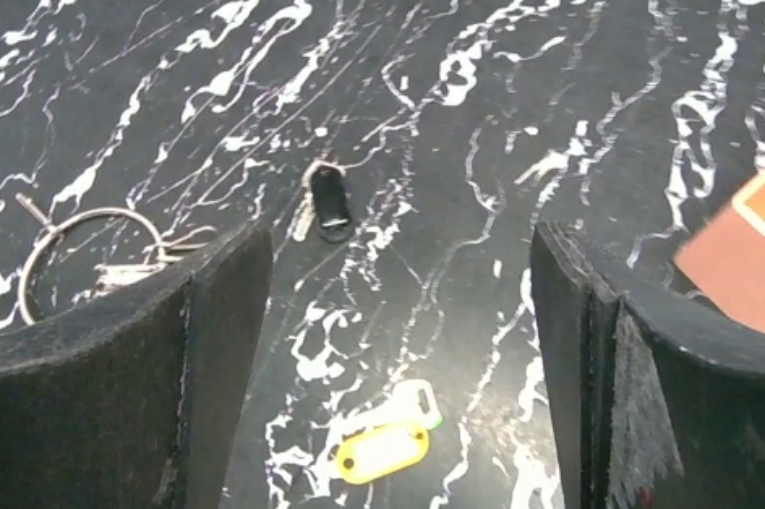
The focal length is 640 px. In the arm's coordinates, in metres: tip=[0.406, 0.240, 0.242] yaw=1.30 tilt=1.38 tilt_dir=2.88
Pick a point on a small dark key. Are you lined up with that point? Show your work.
Small dark key: pixel (326, 200)
Going straight down, the gripper lands at: (427, 386)
Offset right in the image: about -0.061 m
Offset up in the image: about 0.109 m
Image right, in the arm's axes = (cos(yaw), sin(yaw)) = (cos(1.30), sin(1.30)) = (0.267, 0.964)
Image up, in the arm's axes = (-sin(yaw), cos(yaw)) = (-0.964, 0.267)
Move = offset right * image right + offset up * image up = -0.061 * (0.267, 0.964) + 0.109 * (-0.964, 0.267) = (-0.121, -0.030) m
Target = tip + move = (0.406, 0.240) + (-0.121, -0.030) = (0.285, 0.210) m
Length of the move = sqrt((-0.121)^2 + (-0.030)^2) = 0.125 m
Lined up (within 0.02 m)? 0.125 >= 0.02, so no
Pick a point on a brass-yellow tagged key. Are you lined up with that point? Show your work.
Brass-yellow tagged key: pixel (383, 443)
Going straight down, the gripper lands at: (427, 386)
Offset right in the image: about -0.023 m
Offset up in the image: about -0.028 m
Image right, in the arm's axes = (cos(yaw), sin(yaw)) = (cos(1.30), sin(1.30)) = (0.267, 0.964)
Image up, in the arm's axes = (-sin(yaw), cos(yaw)) = (-0.964, 0.267)
Move = offset right * image right + offset up * image up = -0.023 * (0.267, 0.964) + (-0.028) * (-0.964, 0.267) = (0.021, -0.030) m
Target = tip + move = (0.406, 0.240) + (0.021, -0.030) = (0.427, 0.210) m
Length of the move = sqrt(0.021^2 + (-0.030)^2) = 0.037 m
Lined up (within 0.02 m)? 0.037 >= 0.02, so no
